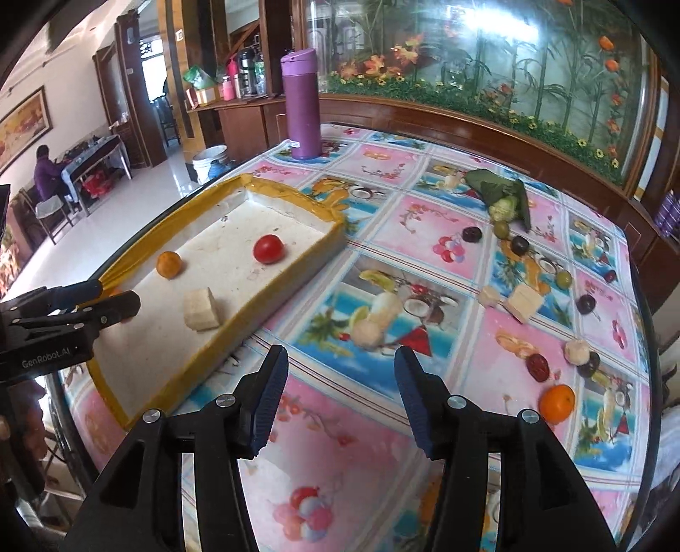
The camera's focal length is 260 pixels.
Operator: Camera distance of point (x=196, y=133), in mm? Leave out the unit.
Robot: 1677
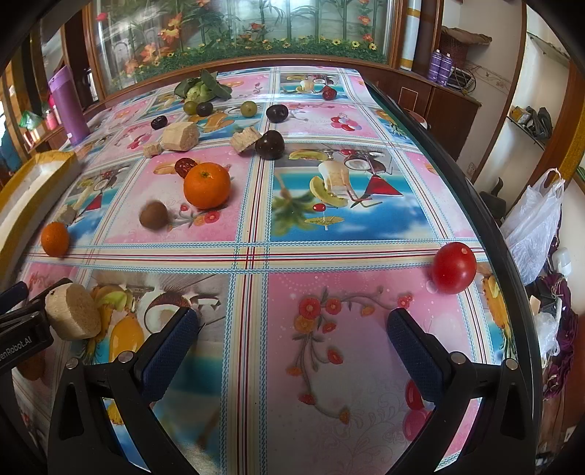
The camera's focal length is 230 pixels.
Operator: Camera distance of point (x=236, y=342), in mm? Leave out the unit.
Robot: 105
